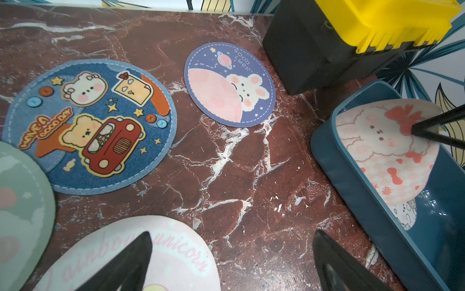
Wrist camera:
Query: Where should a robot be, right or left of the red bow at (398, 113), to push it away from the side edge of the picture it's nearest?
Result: right
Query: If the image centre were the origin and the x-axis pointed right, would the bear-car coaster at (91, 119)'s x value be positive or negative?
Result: negative
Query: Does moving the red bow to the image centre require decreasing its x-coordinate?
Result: yes
